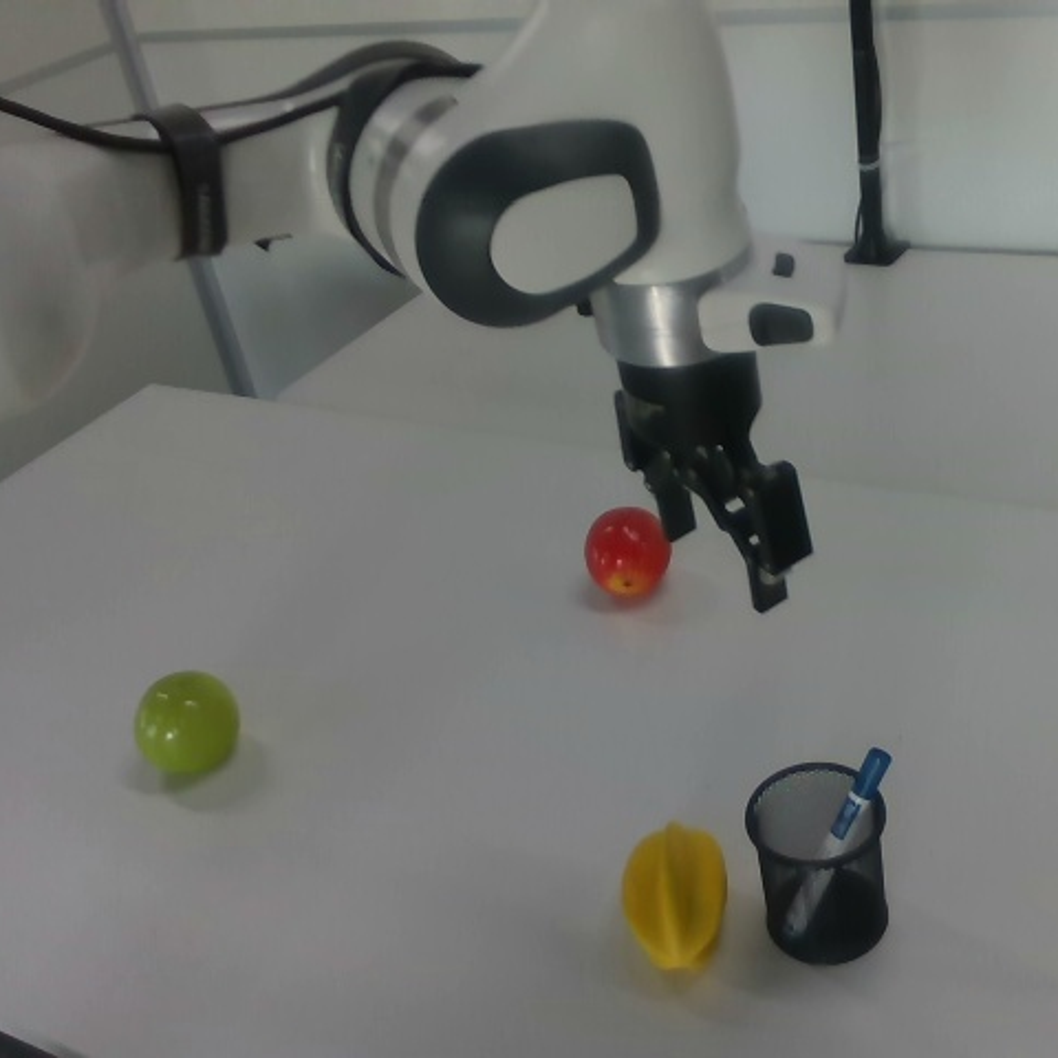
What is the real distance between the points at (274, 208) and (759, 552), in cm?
30.1
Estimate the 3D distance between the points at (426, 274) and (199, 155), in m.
0.121
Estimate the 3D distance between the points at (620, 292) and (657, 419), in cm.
8.0
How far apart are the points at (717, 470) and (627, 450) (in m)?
0.105
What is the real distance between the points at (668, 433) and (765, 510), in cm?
6.5
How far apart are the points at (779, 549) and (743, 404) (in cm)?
8.2
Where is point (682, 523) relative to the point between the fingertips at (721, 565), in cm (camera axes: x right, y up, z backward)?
-2.4, 2.5, -2.6
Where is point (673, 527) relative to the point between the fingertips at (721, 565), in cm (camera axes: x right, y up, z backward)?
-2.9, 2.3, -2.4
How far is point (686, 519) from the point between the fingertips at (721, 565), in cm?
4.4
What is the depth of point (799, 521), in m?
0.718
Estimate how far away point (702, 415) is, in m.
0.695
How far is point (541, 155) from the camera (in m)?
0.560
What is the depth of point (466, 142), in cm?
55.7
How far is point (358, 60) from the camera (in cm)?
64.4
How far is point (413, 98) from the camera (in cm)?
59.8
